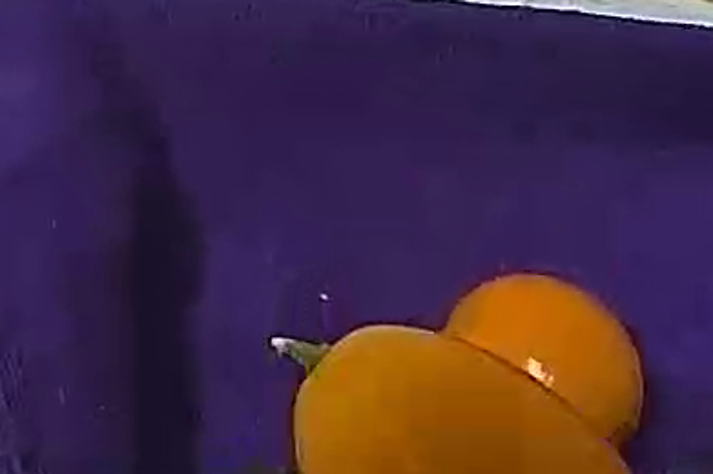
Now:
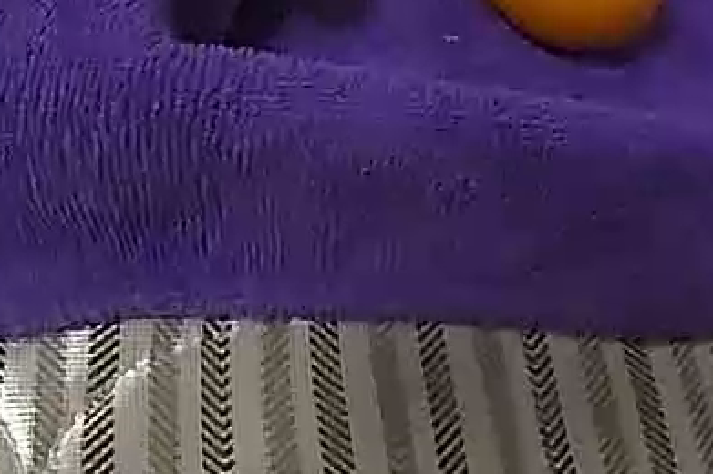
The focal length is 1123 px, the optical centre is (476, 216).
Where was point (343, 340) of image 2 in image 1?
out of view
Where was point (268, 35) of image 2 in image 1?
out of view
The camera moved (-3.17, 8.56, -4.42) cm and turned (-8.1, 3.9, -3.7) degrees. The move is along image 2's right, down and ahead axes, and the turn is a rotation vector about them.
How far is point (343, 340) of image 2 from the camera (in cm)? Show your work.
Match in image 1: out of view, so can't triangulate
Depth ≈ 15.9 cm
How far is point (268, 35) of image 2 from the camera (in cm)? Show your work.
Match in image 1: out of view, so can't triangulate
Depth ≈ 18.4 cm
